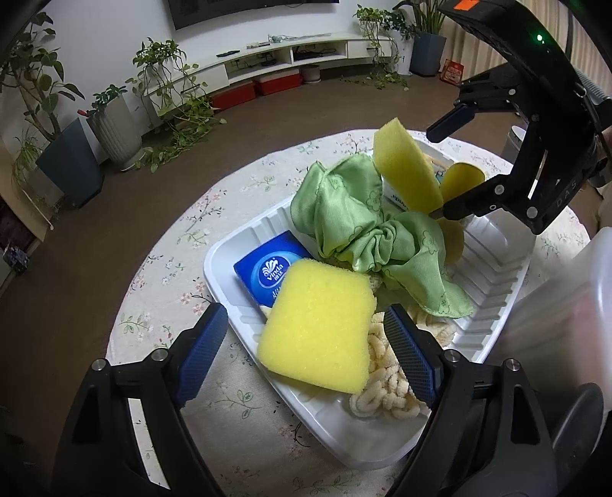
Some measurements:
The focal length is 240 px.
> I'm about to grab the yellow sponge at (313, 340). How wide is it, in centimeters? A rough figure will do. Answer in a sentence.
For the yellow sponge at (313, 340), the width is 5 centimeters.
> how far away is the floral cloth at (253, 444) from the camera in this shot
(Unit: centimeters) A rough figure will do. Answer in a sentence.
The depth of the floral cloth at (253, 444) is 12 centimeters.
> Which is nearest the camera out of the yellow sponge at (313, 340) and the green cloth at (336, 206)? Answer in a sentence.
Between the yellow sponge at (313, 340) and the green cloth at (336, 206), the lens is nearest to the yellow sponge.
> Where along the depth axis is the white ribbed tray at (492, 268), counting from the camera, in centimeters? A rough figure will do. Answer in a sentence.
Along the camera's viewing axis, the white ribbed tray at (492, 268) is 17 centimeters out.
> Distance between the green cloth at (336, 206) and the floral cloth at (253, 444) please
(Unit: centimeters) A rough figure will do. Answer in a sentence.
A string stretched from the green cloth at (336, 206) to the floral cloth at (253, 444) would measure 17 centimeters.
